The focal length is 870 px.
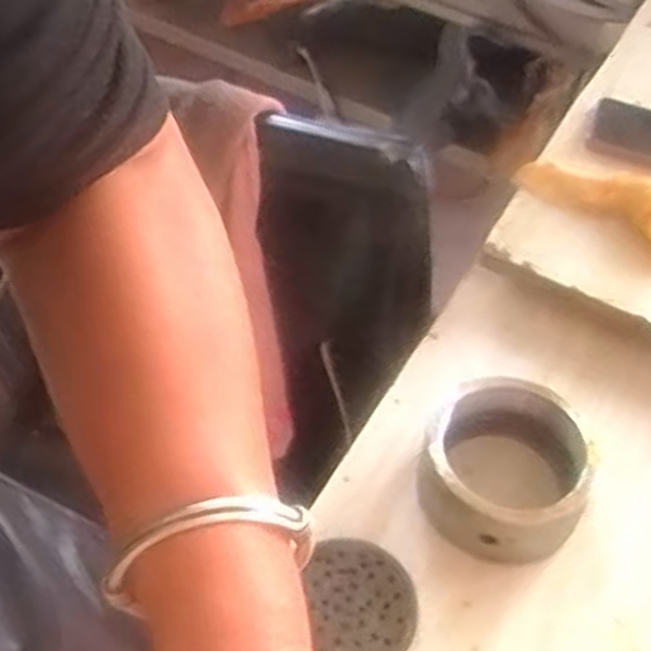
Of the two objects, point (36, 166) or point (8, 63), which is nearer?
point (8, 63)

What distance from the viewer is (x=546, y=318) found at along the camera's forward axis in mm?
664

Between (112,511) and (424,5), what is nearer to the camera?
(112,511)

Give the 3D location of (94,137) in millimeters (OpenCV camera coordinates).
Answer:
(-79, -64, 300)

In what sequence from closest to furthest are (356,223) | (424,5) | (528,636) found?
1. (528,636)
2. (356,223)
3. (424,5)

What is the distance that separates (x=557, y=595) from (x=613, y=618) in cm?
3.4

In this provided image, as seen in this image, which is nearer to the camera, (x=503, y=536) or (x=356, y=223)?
(x=503, y=536)

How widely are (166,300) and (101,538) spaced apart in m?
0.333

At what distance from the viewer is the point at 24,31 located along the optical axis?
25.2 cm

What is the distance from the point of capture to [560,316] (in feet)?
2.174

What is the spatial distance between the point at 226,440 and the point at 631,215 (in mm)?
480

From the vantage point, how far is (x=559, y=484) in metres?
0.564

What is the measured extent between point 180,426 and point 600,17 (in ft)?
3.651

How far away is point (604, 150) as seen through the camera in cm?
77.8

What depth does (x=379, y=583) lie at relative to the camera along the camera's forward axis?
50.0 centimetres

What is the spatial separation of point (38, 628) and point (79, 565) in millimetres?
54

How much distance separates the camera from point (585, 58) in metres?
1.236

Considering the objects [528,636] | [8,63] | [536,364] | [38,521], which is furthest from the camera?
[536,364]

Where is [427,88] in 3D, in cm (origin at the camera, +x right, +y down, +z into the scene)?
(22.7, -53.0, 192.2)

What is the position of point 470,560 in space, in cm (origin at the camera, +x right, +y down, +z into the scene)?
(8.8, 14.3, 52.5)

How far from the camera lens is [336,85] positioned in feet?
6.384

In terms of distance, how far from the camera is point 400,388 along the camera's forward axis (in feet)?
1.979

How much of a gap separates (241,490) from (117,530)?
1.67 inches
